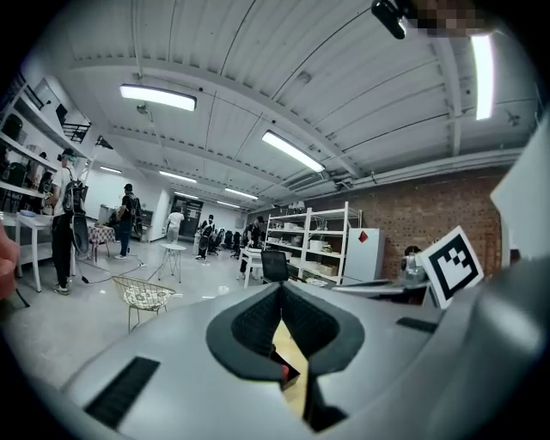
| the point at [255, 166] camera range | 330 cm |
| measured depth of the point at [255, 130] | 203 cm |
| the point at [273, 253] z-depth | 192 cm |
